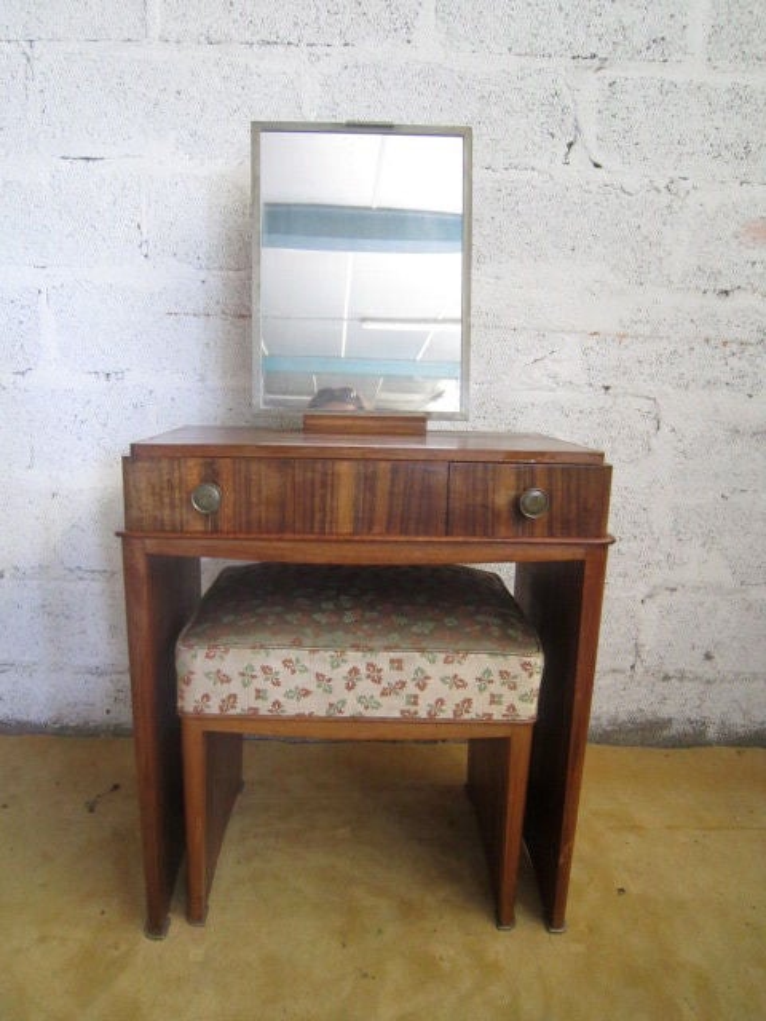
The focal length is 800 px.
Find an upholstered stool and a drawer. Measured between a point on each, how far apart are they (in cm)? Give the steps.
Upholstered stool: pixel (358, 685), depth ≈ 119.1 cm
Drawer: pixel (288, 496), depth ≈ 112.7 cm
Offset across the image ≈ 29.5 cm
Depth offset = 119.1 − 112.7 = 6.4 cm
Total distance = √(offset across the image² + depth offset²) = √(29.5² + 6.4²) = 30.2 cm
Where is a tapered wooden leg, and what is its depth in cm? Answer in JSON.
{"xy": [158, 713], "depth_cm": 123.6}
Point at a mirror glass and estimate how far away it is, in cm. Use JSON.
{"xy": [361, 268], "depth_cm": 145.7}
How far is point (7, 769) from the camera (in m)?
1.64
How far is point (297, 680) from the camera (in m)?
1.19
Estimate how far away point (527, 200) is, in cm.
156.6
